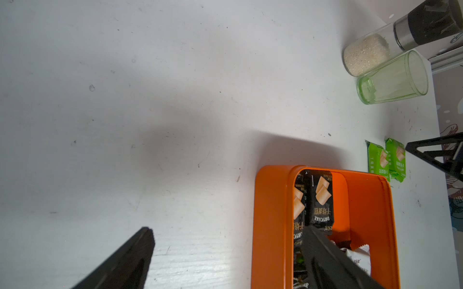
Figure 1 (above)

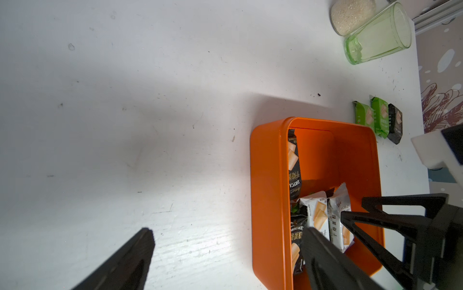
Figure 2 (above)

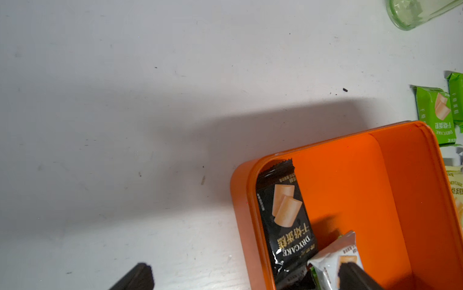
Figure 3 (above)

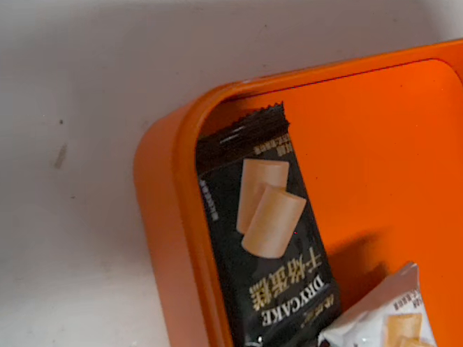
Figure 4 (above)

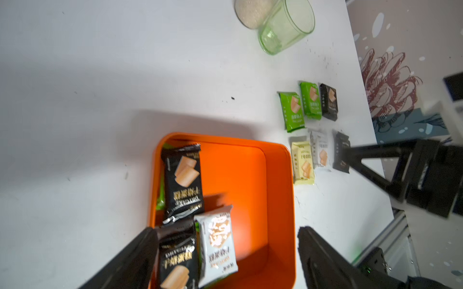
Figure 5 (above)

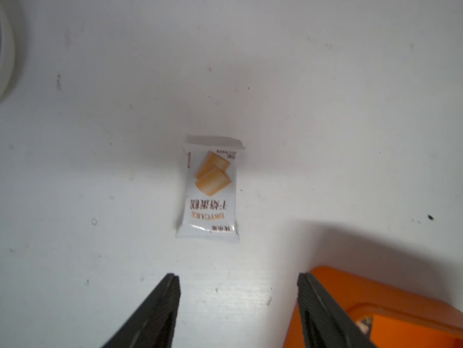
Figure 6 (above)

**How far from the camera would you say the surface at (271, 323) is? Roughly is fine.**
approximately 18 cm

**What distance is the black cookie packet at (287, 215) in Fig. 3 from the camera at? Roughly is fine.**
approximately 16 cm

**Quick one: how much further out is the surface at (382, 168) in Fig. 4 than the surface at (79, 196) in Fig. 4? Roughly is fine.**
approximately 5 cm

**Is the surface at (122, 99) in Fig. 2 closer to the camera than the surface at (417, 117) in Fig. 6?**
yes

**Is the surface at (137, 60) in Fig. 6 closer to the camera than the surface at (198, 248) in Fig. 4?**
no

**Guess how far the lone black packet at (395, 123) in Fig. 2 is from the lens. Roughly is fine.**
approximately 38 cm

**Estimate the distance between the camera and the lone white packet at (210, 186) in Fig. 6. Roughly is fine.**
approximately 16 cm

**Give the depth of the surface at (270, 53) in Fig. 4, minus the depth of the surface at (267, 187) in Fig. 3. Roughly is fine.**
5 cm

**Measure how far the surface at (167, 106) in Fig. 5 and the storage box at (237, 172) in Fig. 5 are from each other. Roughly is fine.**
approximately 14 cm

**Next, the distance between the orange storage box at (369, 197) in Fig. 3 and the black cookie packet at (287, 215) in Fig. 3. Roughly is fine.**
approximately 12 cm

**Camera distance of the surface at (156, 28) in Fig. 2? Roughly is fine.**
approximately 17 cm

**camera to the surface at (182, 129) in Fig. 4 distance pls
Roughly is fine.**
approximately 13 cm

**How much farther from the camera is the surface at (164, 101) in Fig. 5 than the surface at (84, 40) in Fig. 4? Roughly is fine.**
5 cm

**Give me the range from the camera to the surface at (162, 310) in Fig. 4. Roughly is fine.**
approximately 18 cm

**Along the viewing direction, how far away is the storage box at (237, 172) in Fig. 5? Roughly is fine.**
approximately 26 cm

